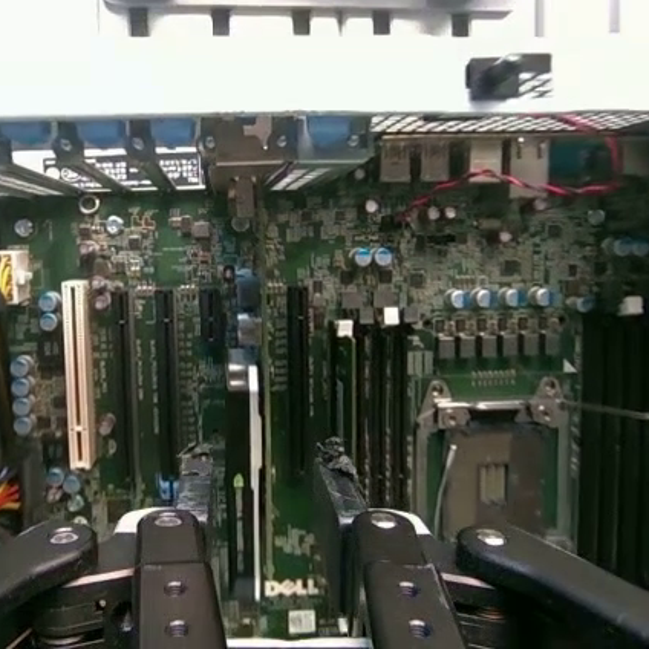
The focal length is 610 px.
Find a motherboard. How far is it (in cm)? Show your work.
Location: (388, 313)
Endpoints: (15, 419), (600, 363)
Apparent span = sqrt((600 - 15)^2 + (419 - 363)^2) = 588 px
Physical span ≈ 28.1 cm
Depth = focal length * physical span / apparent span = 610 * 28.1 / 588 = 29.2 cm
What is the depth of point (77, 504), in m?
0.29
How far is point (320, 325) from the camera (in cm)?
28.5
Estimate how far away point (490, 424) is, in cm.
29.0
